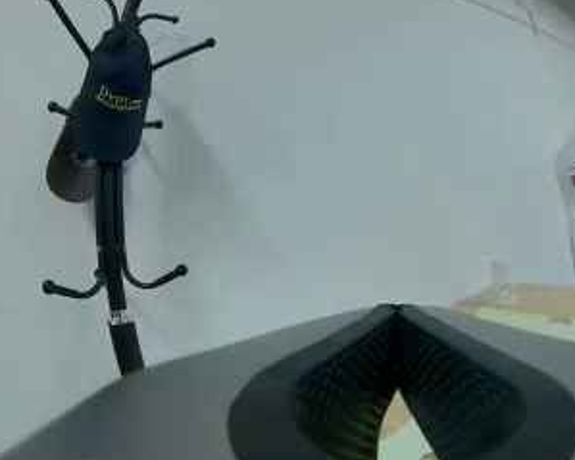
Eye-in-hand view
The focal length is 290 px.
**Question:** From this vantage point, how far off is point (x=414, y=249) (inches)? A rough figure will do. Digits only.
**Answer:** 33

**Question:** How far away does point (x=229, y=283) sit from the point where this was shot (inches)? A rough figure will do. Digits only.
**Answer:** 29

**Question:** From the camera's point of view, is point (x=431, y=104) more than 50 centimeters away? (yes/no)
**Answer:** Yes.

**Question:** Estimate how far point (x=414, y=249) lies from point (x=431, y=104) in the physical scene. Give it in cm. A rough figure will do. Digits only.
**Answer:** 53

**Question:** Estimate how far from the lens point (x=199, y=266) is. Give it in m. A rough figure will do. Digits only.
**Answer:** 0.74

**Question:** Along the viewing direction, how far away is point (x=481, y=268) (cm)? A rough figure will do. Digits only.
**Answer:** 88

